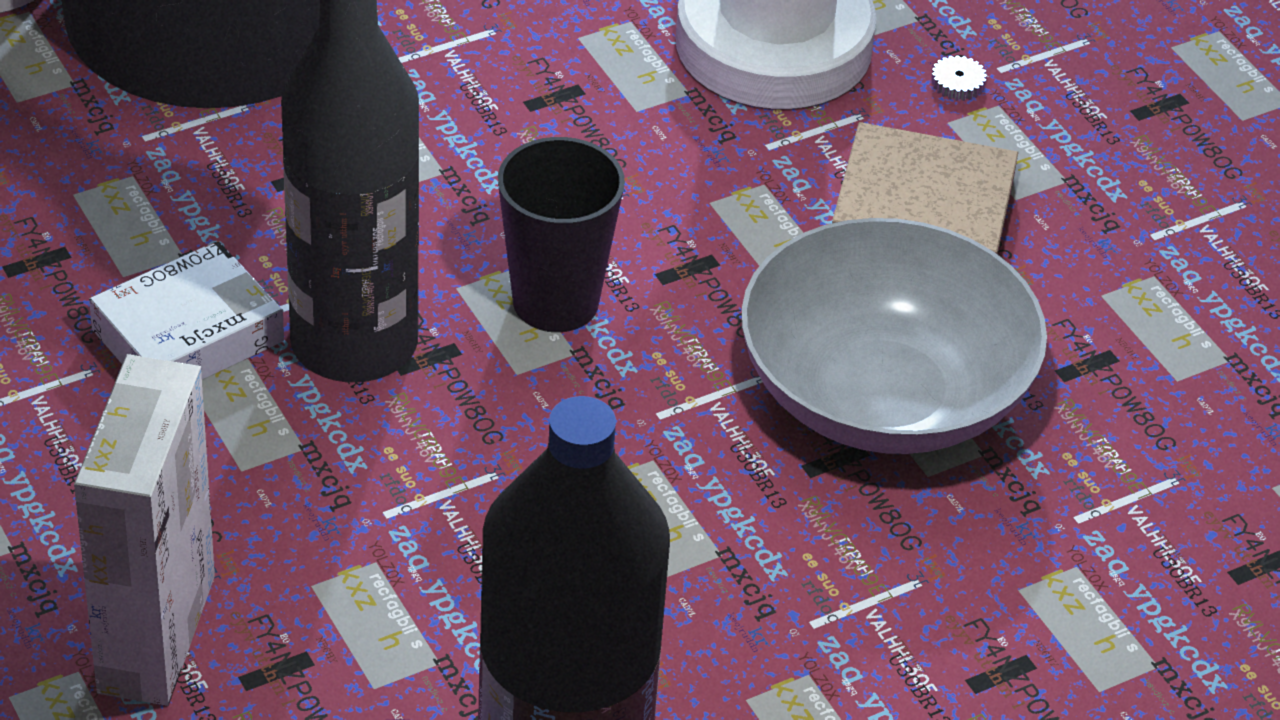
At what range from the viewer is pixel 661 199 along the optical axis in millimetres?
2032

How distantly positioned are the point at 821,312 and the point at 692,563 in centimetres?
20.6

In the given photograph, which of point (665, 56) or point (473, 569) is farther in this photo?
point (665, 56)

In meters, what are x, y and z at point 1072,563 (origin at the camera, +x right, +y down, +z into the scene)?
(0.244, 0.115, 1.837)

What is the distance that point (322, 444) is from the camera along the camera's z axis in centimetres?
187.2

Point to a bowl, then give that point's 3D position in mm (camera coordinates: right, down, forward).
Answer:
[893,334], at (152, -15, 1952)

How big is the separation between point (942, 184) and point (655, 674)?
0.545 metres

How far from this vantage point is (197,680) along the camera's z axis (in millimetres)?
1748

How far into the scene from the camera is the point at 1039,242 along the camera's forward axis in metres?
2.022

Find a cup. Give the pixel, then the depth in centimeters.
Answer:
(559, 228), 187.0 centimeters

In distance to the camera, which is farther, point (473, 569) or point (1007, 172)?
point (1007, 172)

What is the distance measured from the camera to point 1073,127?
2.100 metres

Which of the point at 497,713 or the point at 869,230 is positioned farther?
the point at 869,230

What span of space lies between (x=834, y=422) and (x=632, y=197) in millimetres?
268

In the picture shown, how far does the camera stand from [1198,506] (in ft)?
6.144

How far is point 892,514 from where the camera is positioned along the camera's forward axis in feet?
6.091

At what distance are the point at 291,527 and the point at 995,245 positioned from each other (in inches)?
18.49

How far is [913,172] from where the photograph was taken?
6.644 ft

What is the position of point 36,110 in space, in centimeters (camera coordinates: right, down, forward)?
(-38.2, -15.8, 206.1)
